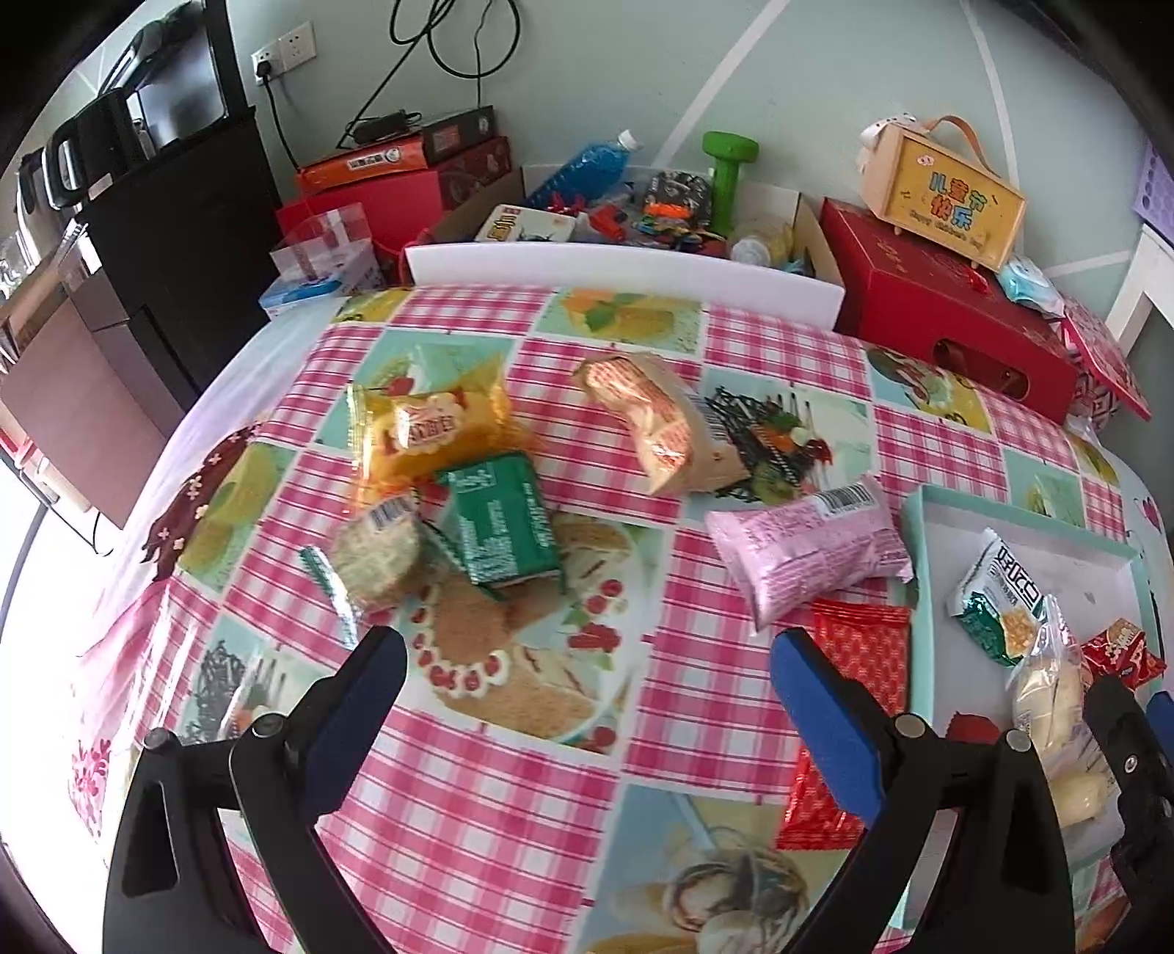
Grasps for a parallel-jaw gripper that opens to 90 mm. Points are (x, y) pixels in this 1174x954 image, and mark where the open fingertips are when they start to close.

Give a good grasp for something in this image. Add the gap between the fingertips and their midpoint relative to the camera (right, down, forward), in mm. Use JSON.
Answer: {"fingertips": [[598, 476], [724, 408]], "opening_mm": 87, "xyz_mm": [43, -35, 235]}

